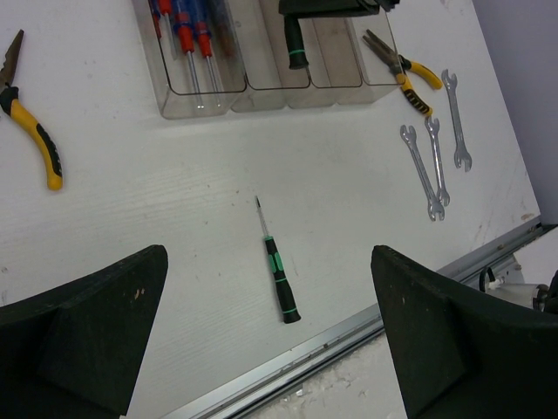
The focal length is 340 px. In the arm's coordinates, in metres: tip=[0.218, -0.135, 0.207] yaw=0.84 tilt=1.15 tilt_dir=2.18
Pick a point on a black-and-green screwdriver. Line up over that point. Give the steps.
Black-and-green screwdriver: pixel (291, 316)
Going straight down, the gripper lands at: (176, 271)
Error right in the picture ~ 0.122 m
Error up in the picture ~ -0.048 m
Picture right, in the arm's axes = (cos(yaw), sin(yaw)) = (cos(0.84), sin(0.84)) = (0.667, 0.745)
Picture up, in the arm's axes = (-sin(yaw), cos(yaw)) = (-0.745, 0.667)
Move = error right * picture right + error up * picture up = 0.122 * (0.667, 0.745) + (-0.048) * (-0.745, 0.667) = (0.117, 0.059) m
Goal = tip + move = (0.218, -0.135) + (0.117, 0.059) = (0.335, -0.076) m
Distance to move = sqrt(0.117**2 + 0.059**2) = 0.131 m
Already lined up (within 0.02 m)? 0.131 >= 0.02, so no
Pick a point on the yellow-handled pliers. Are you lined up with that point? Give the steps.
Yellow-handled pliers: pixel (10, 104)
Going straight down, the gripper lands at: (176, 271)
Error right in the picture ~ -0.147 m
Error up in the picture ~ 0.134 m
Picture right, in the arm's axes = (cos(yaw), sin(yaw)) = (cos(0.84), sin(0.84)) = (0.667, 0.745)
Picture up, in the arm's axes = (-sin(yaw), cos(yaw)) = (-0.745, 0.667)
Move = error right * picture right + error up * picture up = -0.147 * (0.667, 0.745) + 0.134 * (-0.745, 0.667) = (-0.198, -0.020) m
Goal = tip + move = (0.218, -0.135) + (-0.198, -0.020) = (0.020, -0.155) m
Distance to move = sqrt((-0.198)**2 + (-0.020)**2) = 0.199 m
Lined up (within 0.02 m)? 0.199 >= 0.02, so no
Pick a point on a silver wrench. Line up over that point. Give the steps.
Silver wrench: pixel (410, 135)
Going straight down, the gripper lands at: (176, 271)
Error right in the picture ~ 0.334 m
Error up in the picture ~ 0.209 m
Picture right, in the arm's axes = (cos(yaw), sin(yaw)) = (cos(0.84), sin(0.84)) = (0.667, 0.745)
Picture up, in the arm's axes = (-sin(yaw), cos(yaw)) = (-0.745, 0.667)
Move = error right * picture right + error up * picture up = 0.334 * (0.667, 0.745) + 0.209 * (-0.745, 0.667) = (0.067, 0.388) m
Goal = tip + move = (0.218, -0.135) + (0.067, 0.388) = (0.285, 0.253) m
Distance to move = sqrt(0.067**2 + 0.388**2) = 0.394 m
Already lined up (within 0.02 m)? 0.394 >= 0.02, so no
